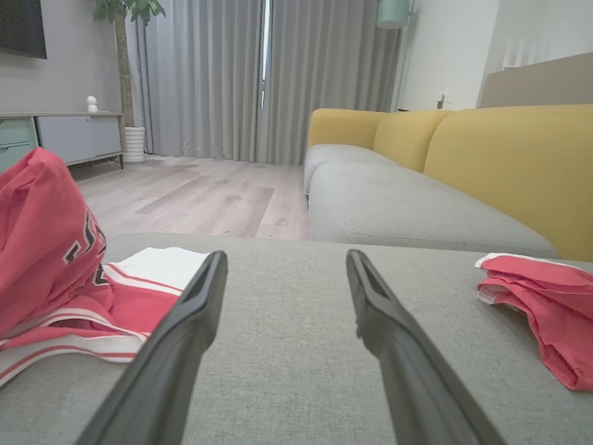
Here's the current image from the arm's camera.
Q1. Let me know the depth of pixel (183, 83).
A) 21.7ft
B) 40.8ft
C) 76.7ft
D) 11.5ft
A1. D

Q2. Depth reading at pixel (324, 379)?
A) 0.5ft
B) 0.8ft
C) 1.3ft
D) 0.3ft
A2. B

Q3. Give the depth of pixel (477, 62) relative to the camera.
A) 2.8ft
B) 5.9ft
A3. B

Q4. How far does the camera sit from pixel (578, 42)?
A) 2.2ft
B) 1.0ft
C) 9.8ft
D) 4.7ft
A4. D

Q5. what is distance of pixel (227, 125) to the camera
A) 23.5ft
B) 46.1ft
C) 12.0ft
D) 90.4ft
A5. C

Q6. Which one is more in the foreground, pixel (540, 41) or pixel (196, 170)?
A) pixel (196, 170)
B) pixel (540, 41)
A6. B

